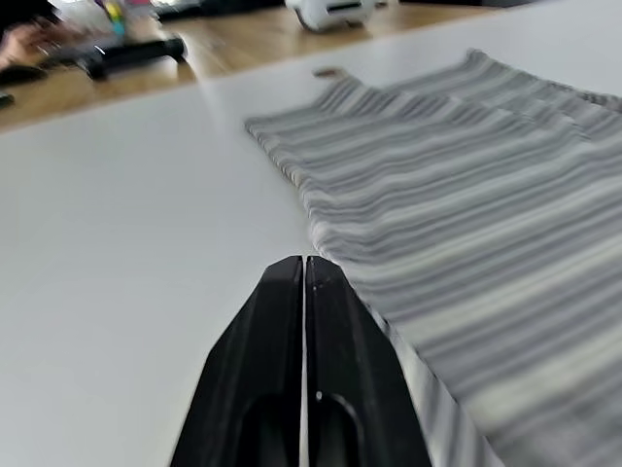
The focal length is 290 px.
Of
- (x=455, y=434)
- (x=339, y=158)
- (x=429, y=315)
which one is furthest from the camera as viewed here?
(x=339, y=158)

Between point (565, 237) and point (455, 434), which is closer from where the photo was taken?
point (455, 434)

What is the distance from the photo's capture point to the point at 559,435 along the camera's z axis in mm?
110

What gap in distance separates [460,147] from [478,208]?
3.36 inches

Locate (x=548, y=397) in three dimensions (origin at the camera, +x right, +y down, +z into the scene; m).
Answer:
(0.096, 0.060, 0.120)

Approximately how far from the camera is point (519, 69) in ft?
1.233

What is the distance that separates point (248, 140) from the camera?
1.004 feet

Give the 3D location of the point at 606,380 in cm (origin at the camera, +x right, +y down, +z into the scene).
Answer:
(12.3, 5.5, 12.1)

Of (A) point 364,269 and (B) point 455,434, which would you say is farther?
(A) point 364,269

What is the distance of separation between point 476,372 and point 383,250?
0.262ft

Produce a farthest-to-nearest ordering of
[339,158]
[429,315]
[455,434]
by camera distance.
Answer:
1. [339,158]
2. [429,315]
3. [455,434]

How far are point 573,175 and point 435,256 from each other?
136 mm

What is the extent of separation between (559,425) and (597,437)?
1.3 cm

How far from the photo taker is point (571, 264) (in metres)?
0.162

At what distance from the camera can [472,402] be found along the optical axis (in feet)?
0.395

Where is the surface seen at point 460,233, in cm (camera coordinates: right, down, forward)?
(9.2, -1.0, 18.5)

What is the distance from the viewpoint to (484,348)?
0.136 meters

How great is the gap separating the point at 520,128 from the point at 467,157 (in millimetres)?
71

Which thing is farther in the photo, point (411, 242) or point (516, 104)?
point (516, 104)

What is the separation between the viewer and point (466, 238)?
18.2cm

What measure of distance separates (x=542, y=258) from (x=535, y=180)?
0.262 feet

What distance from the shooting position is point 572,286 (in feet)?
0.500

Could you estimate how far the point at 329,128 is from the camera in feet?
0.996
